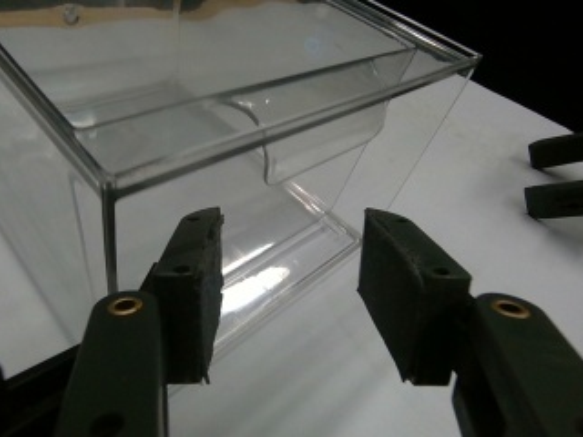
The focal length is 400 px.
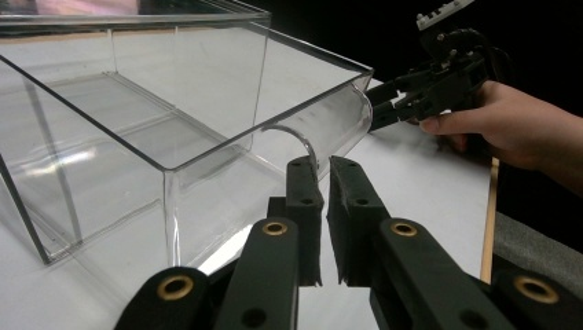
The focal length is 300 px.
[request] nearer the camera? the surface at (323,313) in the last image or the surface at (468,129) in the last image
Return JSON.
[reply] {"answer": "surface at (323,313) in the last image"}
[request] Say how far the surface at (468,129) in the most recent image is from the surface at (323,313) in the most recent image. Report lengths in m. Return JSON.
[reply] {"answer_m": 0.250}
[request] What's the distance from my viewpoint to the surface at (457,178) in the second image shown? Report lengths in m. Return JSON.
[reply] {"answer_m": 0.303}
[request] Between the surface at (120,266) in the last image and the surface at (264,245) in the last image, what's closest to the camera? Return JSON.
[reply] {"answer": "surface at (264,245) in the last image"}
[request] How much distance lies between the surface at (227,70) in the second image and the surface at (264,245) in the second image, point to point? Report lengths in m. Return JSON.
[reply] {"answer_m": 0.161}
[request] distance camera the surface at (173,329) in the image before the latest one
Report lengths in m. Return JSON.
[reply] {"answer_m": 0.071}
